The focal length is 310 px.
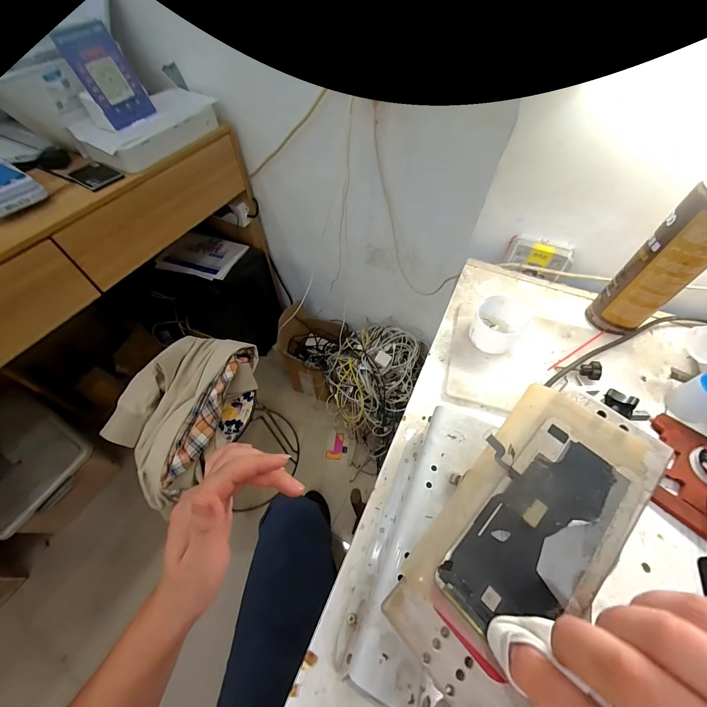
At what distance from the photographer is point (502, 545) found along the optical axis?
18.1 cm

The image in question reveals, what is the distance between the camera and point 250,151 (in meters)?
0.82

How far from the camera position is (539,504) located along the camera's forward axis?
19.0 cm

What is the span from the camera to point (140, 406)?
2.173ft

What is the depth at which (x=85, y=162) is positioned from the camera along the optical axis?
652 millimetres

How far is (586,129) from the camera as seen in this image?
0.39m

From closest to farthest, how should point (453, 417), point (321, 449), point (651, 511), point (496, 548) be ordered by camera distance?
point (496, 548)
point (453, 417)
point (651, 511)
point (321, 449)

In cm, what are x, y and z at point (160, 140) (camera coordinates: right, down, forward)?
(-38.4, -42.5, 62.6)

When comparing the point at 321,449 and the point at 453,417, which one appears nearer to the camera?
the point at 453,417

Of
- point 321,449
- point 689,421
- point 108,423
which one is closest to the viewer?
point 689,421

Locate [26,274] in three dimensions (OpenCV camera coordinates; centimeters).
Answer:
(-60.9, -14.6, 58.4)

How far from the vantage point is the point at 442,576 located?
0.17 m

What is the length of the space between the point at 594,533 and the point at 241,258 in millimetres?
1062

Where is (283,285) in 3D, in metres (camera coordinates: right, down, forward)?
(-0.266, -0.261, 1.201)

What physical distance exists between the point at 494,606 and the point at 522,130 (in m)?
0.51

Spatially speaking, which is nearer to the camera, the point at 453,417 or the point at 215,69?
the point at 453,417

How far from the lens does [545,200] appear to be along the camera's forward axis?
1.506ft

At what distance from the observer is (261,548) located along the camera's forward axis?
1.739 feet

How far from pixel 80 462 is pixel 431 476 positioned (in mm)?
1054

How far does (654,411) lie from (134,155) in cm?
96.4

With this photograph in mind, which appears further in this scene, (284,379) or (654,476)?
(284,379)

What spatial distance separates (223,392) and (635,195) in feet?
2.48

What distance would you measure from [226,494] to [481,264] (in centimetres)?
50.3
